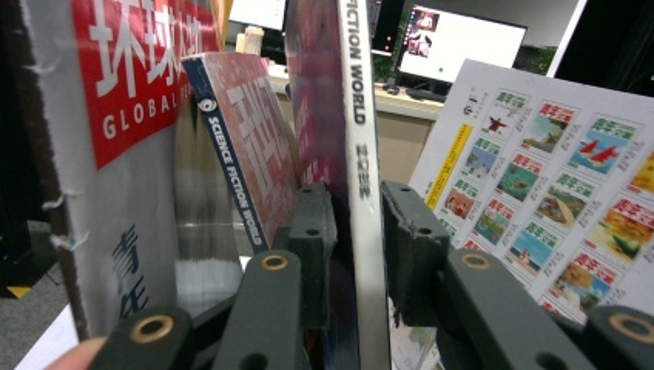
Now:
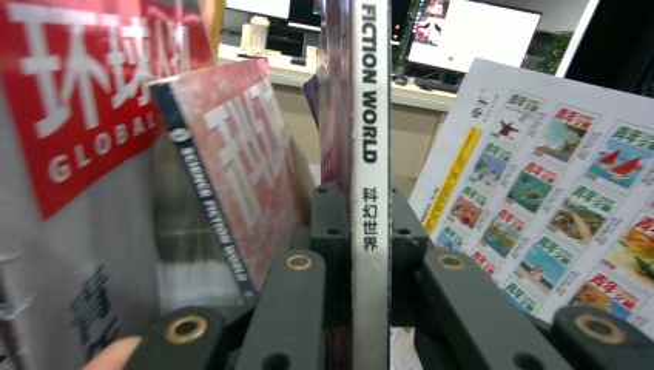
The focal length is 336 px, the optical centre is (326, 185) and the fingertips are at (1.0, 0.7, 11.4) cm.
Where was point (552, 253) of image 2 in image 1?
[540, 237]
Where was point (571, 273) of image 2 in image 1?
[556, 255]
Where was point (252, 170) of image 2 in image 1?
[264, 148]
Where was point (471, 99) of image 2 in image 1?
[462, 98]
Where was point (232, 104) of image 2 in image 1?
[246, 87]
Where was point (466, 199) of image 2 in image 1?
[459, 192]
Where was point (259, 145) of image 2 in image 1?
[269, 129]
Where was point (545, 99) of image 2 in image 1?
[530, 96]
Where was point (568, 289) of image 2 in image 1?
[554, 269]
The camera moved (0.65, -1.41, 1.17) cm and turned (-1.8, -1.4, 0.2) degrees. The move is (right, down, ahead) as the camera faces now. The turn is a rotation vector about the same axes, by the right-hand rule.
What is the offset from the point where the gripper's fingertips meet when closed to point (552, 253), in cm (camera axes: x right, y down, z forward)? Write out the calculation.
Match in image 1: (540, 237)
Lens distortion: small
Corrected for the turn = (540, 237) rotated by (1.8, 1.4, -0.2) degrees = (551, 226)
Disparity in y = 226 - 253 = -27 px
Pixels from centre = 226 - 185 = 41 px
Depth = (focal length * move down - pixels from centre * move ahead) / disparity = (336 * (-1.41) - 41 * 1.17) / (-27) = (-473.76 - 47.97) / (-27) = -521.73 / (-27) = 19.3 cm
Right of the camera ~ 13.2 cm
Down from the camera ~ 4.0 cm
Offset = (right, down, depth) - fingertips = (13.2, 4.0, 19.3) - (1.0, 0.7, 11.4) = (12.2, 3.3, 7.9) cm
If I closed now, would that point be between the fingertips? no
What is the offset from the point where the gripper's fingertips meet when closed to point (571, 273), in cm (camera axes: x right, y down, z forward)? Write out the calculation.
Match in image 1: (556, 255)
Lens distortion: small
Corrected for the turn = (556, 255) rotated by (1.8, 1.4, -0.2) degrees = (567, 244)
Disparity in y = 244 - 273 = -29 px
Pixels from centre = 244 - 185 = 59 px
Depth = (focal length * move down - pixels from centre * move ahead) / disparity = (336 * (-1.41) - 59 * 1.17) / (-29) = (-473.76 - 69.03) / (-29) = -542.79 / (-29) = 18.7 cm
Right of the camera ~ 13.8 cm
Down from the camera ~ 5.0 cm
Offset = (right, down, depth) - fingertips = (13.8, 5.0, 18.7) - (1.0, 0.7, 11.4) = (12.8, 4.3, 7.3) cm
If I closed now, would that point be between the fingertips? no
